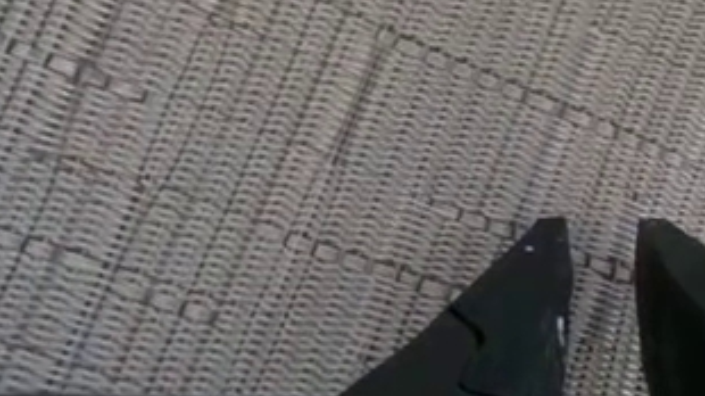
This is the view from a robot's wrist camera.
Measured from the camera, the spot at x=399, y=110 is 0.103 metres away.
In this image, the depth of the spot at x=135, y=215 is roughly 0.094 metres.
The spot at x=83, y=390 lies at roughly 0.091 metres from the camera.
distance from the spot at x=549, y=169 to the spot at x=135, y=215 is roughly 0.050 metres
